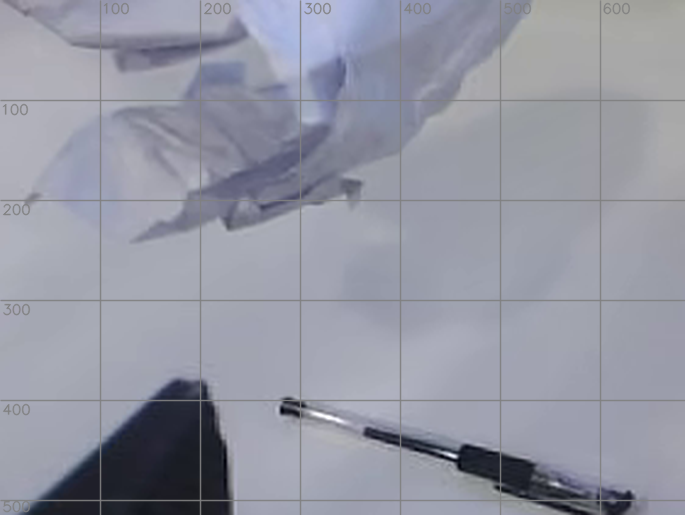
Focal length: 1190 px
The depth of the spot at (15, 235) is 0.64 metres.
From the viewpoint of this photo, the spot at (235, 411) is 0.52 metres away.
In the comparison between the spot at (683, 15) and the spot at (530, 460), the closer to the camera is the spot at (530, 460).
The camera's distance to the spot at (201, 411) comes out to 0.11 metres.
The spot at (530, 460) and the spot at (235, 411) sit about 0.13 metres from each other.
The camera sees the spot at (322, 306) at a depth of 0.54 metres.
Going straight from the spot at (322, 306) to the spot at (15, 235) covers 0.19 metres.
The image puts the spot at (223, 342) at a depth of 0.55 metres.
